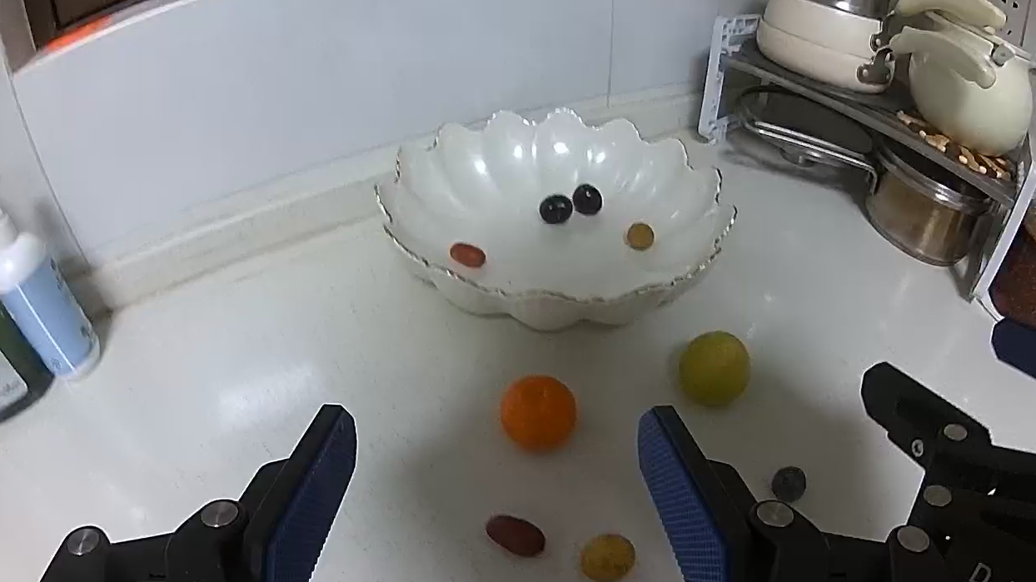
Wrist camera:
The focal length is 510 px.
- Dragging the mouse pointer from the small yellow fruit located at (712, 367) to the orange fruit located at (536, 412) in this image, which way would it move, left or right?
- left
- With x counting up from the image's left edge, would assigning the orange fruit located at (536, 412)'s x to the small yellow fruit located at (712, 367) by mistake give an x that is too large or too small?
- too small
